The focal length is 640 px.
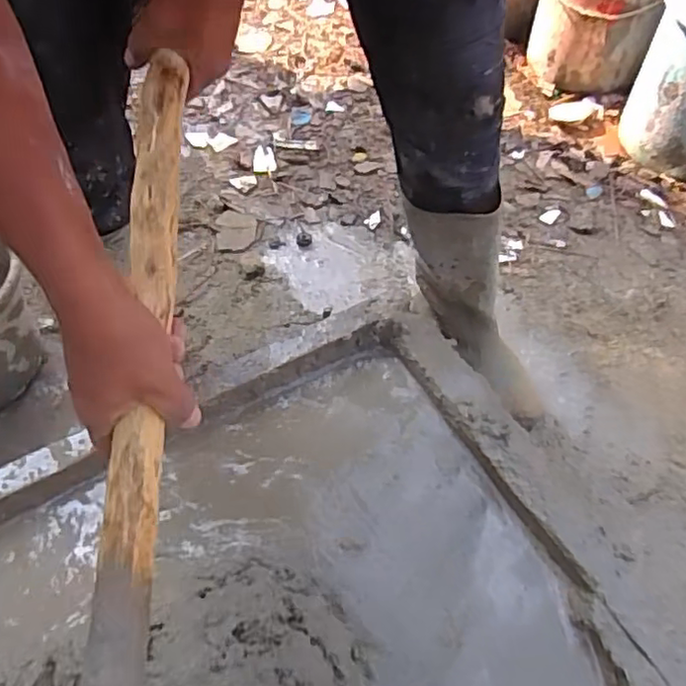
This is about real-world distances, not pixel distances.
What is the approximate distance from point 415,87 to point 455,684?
642mm

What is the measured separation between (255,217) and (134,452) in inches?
34.71

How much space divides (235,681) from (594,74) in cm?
143.0

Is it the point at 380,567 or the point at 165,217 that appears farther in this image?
the point at 380,567

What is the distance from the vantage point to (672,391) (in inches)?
42.58

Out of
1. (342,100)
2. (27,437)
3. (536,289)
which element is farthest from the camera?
(342,100)

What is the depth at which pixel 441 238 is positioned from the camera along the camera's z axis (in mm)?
854

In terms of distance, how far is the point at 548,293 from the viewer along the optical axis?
1.163 meters

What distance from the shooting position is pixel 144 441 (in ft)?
1.422

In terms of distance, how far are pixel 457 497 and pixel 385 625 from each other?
0.609 feet

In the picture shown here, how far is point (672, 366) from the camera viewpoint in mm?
1106

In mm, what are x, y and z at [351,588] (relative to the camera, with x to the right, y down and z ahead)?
(8, 284, 751)

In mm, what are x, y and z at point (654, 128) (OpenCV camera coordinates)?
(623, -432, 1302)

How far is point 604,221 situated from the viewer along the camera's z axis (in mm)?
1272

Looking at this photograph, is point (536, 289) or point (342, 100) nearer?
point (536, 289)

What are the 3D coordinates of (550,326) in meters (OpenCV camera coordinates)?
(0.352, -0.030, 1.114)

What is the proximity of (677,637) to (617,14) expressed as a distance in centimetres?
118.3

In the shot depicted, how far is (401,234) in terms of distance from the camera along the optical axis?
1.239 m

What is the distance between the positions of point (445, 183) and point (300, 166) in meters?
0.645

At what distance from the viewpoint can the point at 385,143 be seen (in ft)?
4.532

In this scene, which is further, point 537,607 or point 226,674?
point 537,607

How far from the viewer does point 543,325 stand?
1.113m

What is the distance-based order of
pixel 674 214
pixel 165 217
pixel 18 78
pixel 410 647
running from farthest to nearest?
pixel 674 214 → pixel 410 647 → pixel 165 217 → pixel 18 78
